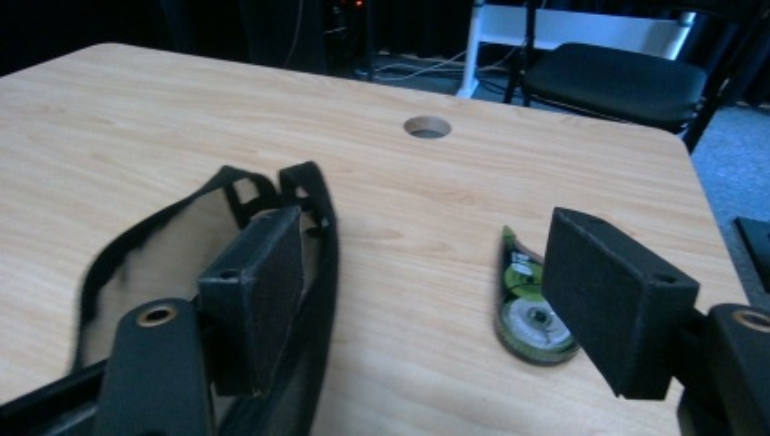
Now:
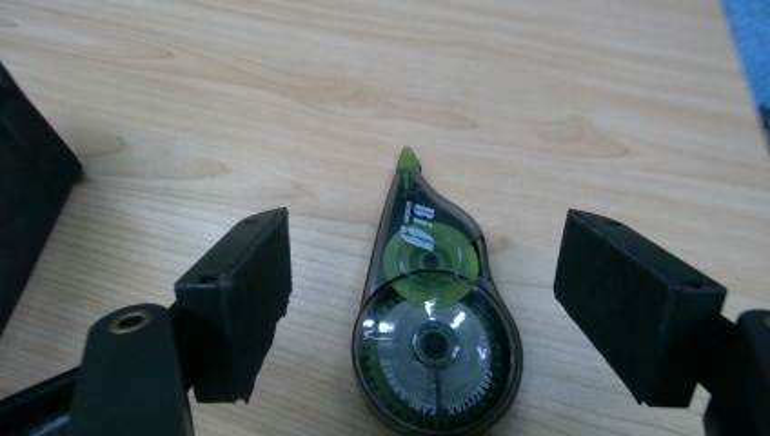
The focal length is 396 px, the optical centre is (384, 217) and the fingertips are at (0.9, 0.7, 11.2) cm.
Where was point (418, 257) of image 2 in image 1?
[523, 278]
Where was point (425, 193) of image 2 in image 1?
[520, 249]
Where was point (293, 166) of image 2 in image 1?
[438, 234]
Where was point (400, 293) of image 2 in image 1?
[517, 294]
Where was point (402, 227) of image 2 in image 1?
[512, 264]
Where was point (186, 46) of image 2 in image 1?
[358, 166]
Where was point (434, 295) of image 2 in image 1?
[535, 295]
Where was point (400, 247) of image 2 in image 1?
[513, 273]
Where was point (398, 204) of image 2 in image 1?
[506, 253]
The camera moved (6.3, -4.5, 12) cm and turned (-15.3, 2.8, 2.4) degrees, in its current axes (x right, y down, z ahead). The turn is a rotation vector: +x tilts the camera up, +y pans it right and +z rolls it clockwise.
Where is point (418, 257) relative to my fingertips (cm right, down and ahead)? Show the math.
Match in image 1: (523, 278)
Lens distortion: small
Corrected for the turn = (523, 278) rotated by (15.3, -2.8, -2.4) degrees = (501, 166)
Shift in y = 166 - 257 = -91 px
Pixels from centre = 166 - 217 = -51 px
Depth = (focal length * move down - pixels from centre * move ahead) / shift = (396 * (-4.5) - (-51) * 12) / (-91) = (-1782 - (-612)) / (-91) = -1170 / (-91) = 12.9 cm
Right of the camera = (x - centre x) * depth / focal length = (418 - 384) * 12.9 / 396 = 1.1 cm
Down from the camera = (y - centre y) * depth / focal length = (257 - 217) * 12.9 / 396 = 1.3 cm
From the fingertips = (right, down, depth) - fingertips = (1.1, 1.3, 12.9) - (0.9, 0.7, 11.2) = (0.2, 0.6, 1.7) cm
Would the fingertips close on that exact spot? maybe
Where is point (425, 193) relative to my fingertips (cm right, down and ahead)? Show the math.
Match in image 1: (520, 249)
Lens distortion: small
Corrected for the turn = (520, 249) rotated by (15.3, -2.8, -2.4) degrees = (500, 137)
Shift in x = 500 - 425 = 75 px
Pixels from centre = 500 - 384 = 116 px
Depth = (focal length * move right - pixels from centre * move ahead) / shift = (396 * 6.3 - 116 * 12) / 75 = (2494.8 - 1392) / 75 = 1102.8 / 75 = 14.7 cm
Right of the camera = (x - centre x) * depth / focal length = (425 - 384) * 14.7 / 396 = 1.5 cm
Down from the camera = (y - centre y) * depth / focal length = (193 - 217) * 14.7 / 396 = -0.9 cm
From the fingertips = (right, down, depth) - fingertips = (1.5, -0.9, 14.7) - (0.9, 0.7, 11.2) = (0.6, -1.6, 3.5) cm
Would the fingertips close on that exact spot? no
